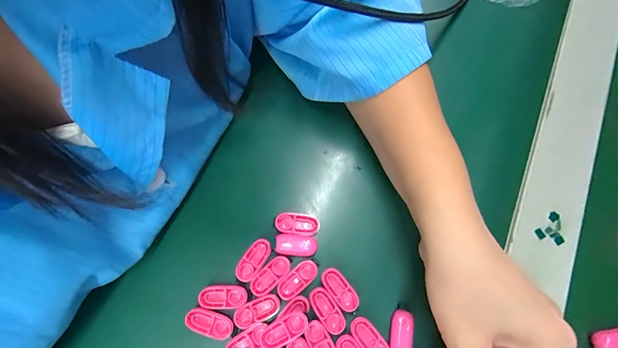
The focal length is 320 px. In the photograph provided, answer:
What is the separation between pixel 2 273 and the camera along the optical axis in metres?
0.17

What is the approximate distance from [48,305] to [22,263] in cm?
2.8

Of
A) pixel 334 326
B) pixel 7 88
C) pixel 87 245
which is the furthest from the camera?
pixel 334 326

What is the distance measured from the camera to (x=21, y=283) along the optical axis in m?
0.17

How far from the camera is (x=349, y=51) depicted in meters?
0.21

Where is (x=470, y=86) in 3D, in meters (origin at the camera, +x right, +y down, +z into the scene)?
(0.205, -0.111, 0.403)

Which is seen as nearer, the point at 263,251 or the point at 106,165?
the point at 106,165

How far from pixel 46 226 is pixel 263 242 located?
13.3cm

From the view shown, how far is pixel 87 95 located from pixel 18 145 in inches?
2.24

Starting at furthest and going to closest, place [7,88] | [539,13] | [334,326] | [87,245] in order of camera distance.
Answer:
[539,13], [334,326], [87,245], [7,88]

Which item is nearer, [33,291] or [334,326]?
[33,291]

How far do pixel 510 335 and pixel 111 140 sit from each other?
0.24 m

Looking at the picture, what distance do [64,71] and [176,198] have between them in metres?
0.12

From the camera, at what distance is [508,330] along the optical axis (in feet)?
0.54

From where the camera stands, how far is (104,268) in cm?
20.7

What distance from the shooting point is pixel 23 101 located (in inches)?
6.90

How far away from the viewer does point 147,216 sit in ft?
0.76

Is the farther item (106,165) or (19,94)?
(106,165)

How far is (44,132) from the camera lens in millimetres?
182

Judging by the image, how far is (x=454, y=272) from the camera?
0.572 ft

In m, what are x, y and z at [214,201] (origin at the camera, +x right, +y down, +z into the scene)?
(-0.100, 0.029, 0.335)

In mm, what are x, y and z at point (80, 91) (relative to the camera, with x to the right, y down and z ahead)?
(-111, -40, 154)

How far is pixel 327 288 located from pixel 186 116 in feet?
0.53
